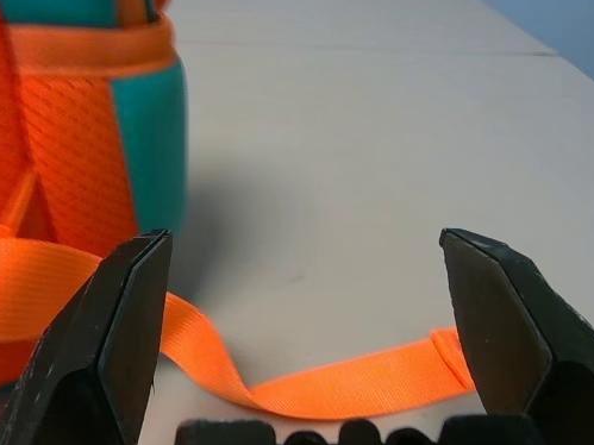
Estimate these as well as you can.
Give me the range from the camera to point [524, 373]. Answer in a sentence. I'd estimate 0.086 m.
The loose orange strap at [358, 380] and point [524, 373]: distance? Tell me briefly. Close to 0.099 m.
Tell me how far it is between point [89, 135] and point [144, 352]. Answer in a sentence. They're about 0.071 m apart.
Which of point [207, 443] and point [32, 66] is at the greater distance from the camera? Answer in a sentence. Point [32, 66] is deeper.
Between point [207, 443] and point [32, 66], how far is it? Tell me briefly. Straight line: 0.111 m.
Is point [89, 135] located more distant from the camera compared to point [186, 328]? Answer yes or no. no
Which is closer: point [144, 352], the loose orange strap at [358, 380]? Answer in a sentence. Point [144, 352] is nearer.
